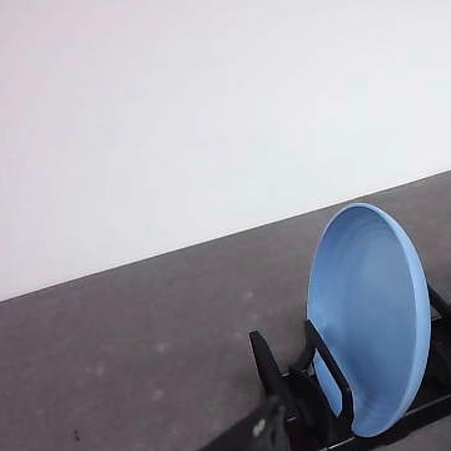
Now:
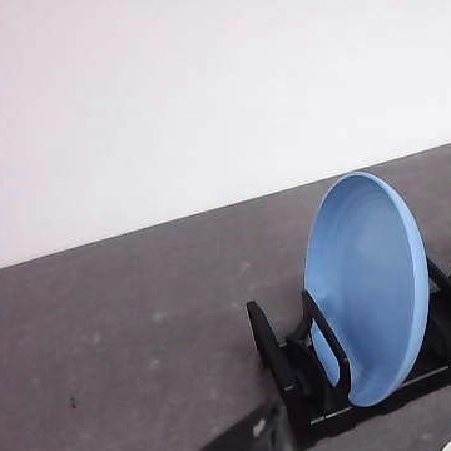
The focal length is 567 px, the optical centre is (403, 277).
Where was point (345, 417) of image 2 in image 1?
[347, 448]
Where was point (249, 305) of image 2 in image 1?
[252, 334]
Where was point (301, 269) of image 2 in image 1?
[303, 299]
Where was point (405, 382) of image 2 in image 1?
[408, 412]
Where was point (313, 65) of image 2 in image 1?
[315, 98]
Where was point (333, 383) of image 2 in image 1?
[336, 414]
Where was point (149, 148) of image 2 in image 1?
[154, 180]
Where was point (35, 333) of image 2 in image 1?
[39, 365]
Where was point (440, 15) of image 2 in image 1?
[438, 48]
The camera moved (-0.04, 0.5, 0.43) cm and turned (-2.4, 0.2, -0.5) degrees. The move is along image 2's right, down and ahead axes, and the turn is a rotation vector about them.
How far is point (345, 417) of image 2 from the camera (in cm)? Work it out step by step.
Same point in image 1: (347, 448)
Lens distortion: small
With the camera's turn undone = (347, 448) rotated by (2.4, -0.2, 0.5) degrees = (344, 422)
Shift in y = 422 - 417 = 5 px, too small to triangulate
Depth ~ 48.6 cm
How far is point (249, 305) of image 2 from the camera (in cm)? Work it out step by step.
Same point in image 1: (252, 334)
Lens distortion: small
With the camera's turn undone = (252, 334) rotated by (2.4, -0.2, 0.5) degrees = (250, 309)
Shift in y = 309 - 305 = 4 px, too small to triangulate
Depth ~ 52.2 cm
